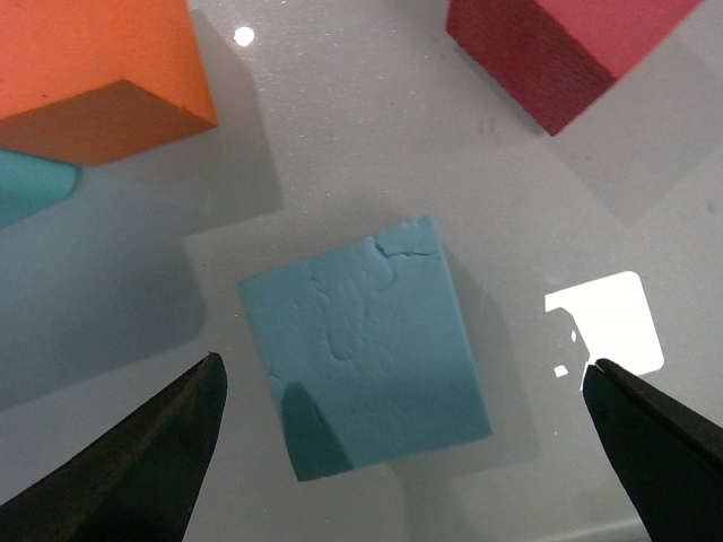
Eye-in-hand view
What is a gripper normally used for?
It is used for grasping and moving objects.

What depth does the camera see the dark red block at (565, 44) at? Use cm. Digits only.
12

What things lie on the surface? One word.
Blocks

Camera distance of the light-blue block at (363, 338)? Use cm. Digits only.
12

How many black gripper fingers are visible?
There are two black gripper fingers visible.

